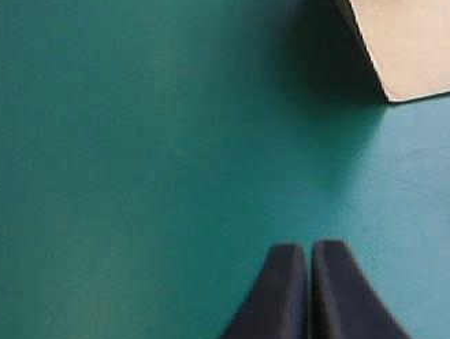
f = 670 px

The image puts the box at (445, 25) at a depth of 445 mm.
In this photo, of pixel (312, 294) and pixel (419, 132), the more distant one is pixel (419, 132).
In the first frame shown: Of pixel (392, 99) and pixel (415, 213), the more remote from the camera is pixel (392, 99).
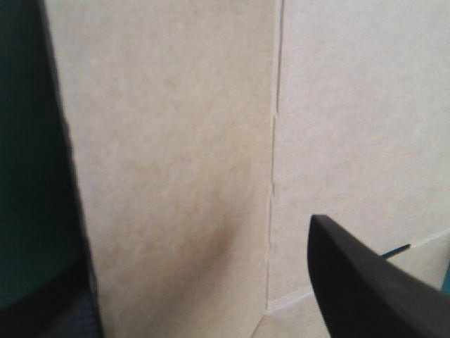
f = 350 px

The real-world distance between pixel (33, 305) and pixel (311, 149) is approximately 143 mm.
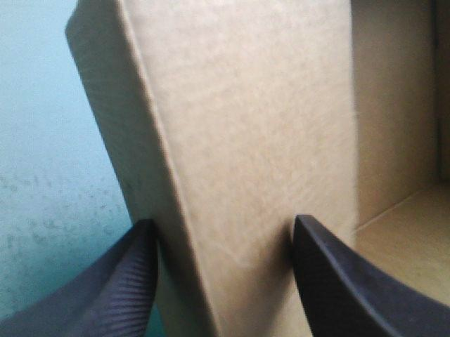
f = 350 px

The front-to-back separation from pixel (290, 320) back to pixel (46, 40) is 295 mm.
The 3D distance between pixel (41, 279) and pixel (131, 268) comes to 258 mm.
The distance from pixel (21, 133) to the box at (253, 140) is 326 mm.
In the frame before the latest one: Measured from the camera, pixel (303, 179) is 185 mm away.
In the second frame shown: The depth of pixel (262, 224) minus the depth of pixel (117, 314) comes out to 91 mm.
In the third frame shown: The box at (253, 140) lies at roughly 103 mm from the camera.
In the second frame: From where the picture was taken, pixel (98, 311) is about 81 mm away.
